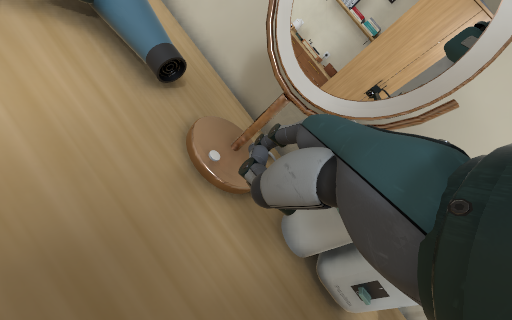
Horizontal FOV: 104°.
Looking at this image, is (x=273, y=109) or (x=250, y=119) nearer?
(x=273, y=109)

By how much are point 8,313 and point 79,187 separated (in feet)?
0.30

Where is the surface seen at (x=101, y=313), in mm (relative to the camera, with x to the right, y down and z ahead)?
(-117, 116, 152)

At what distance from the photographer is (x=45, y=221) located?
0.521ft

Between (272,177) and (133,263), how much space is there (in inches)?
6.53

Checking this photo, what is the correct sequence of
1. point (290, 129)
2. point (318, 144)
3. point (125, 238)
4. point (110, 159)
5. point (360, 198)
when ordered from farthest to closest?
point (110, 159), point (125, 238), point (290, 129), point (318, 144), point (360, 198)

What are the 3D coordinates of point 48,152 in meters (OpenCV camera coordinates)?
(-0.190, -0.007, 0.184)

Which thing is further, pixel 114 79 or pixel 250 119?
pixel 250 119

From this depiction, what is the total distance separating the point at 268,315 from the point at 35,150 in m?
0.29

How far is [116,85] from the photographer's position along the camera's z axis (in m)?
0.28

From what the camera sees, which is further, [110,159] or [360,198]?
[110,159]

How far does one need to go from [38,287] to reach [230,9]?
539 mm

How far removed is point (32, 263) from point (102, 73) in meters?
0.23

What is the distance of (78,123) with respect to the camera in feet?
0.71

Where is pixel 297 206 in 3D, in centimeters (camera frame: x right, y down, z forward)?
(2.0, 2.2, 9.7)

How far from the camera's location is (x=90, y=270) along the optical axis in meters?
0.16

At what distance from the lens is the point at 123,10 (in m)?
0.28

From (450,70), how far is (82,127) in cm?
36.9

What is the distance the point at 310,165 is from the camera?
3.37 inches

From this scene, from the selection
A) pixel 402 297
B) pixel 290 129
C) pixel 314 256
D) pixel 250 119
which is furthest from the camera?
pixel 250 119

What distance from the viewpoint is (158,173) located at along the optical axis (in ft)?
0.81

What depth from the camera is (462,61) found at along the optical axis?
0.588ft

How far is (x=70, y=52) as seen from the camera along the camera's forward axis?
0.842 feet
